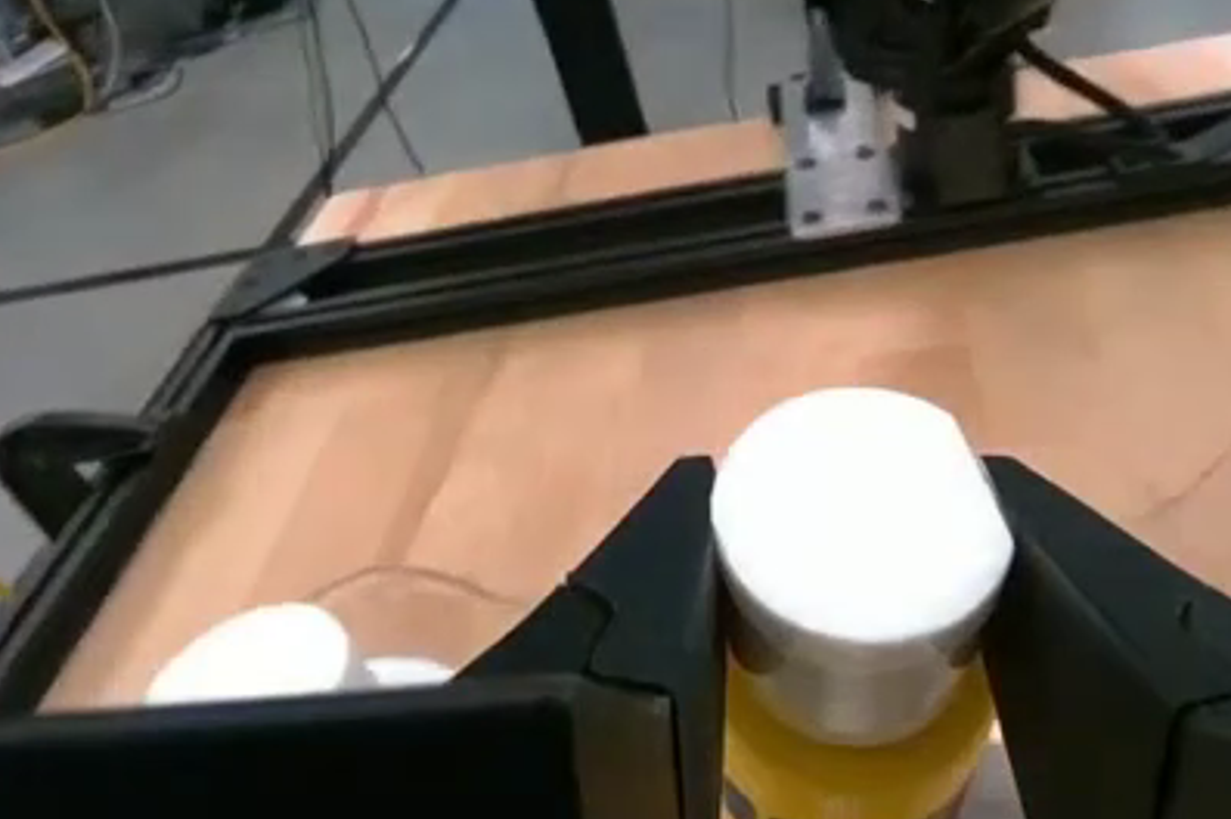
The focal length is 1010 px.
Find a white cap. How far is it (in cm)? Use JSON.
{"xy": [860, 532], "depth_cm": 8.6}
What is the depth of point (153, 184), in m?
2.963
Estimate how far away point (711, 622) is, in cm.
6.9
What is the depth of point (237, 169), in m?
2.921
